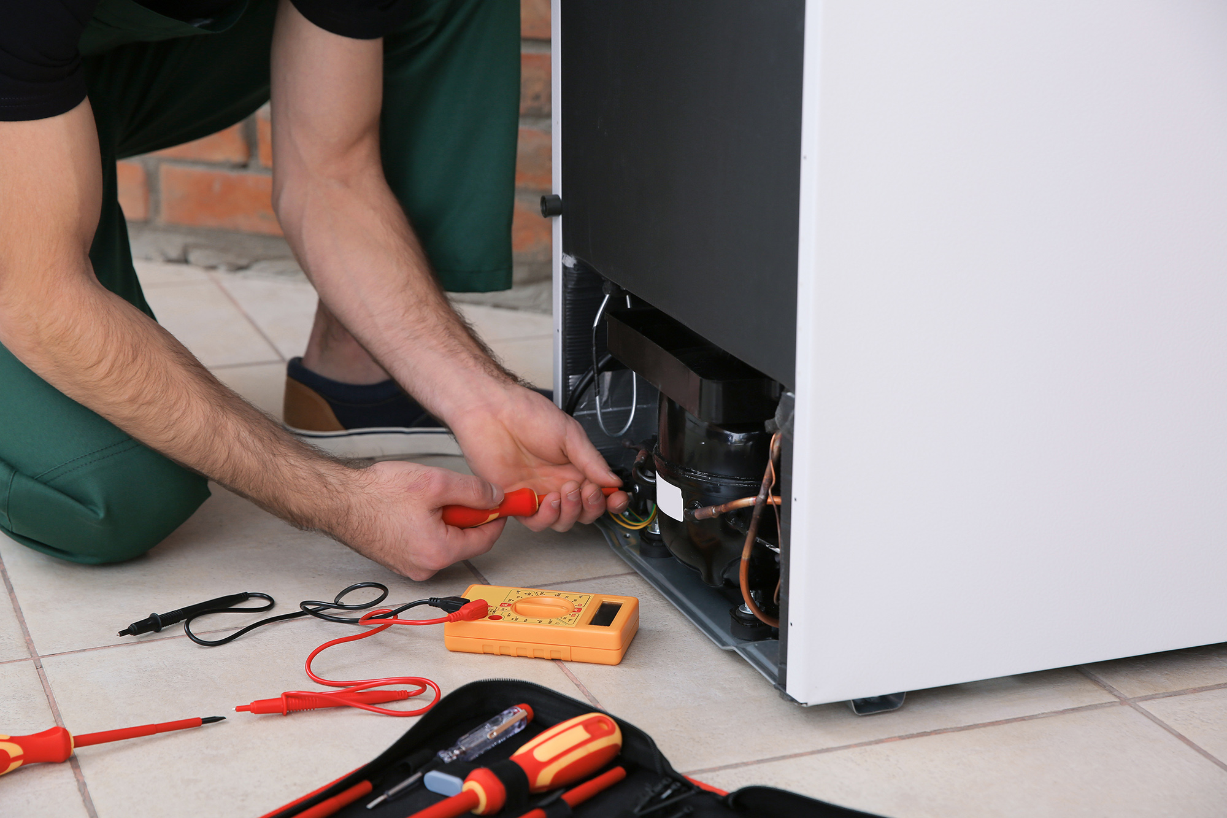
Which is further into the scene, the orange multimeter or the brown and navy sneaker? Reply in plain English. I'd go with the brown and navy sneaker.
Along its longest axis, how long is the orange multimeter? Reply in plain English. About 127mm, I think.
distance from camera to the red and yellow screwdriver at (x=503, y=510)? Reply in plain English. I'd say 1266mm.
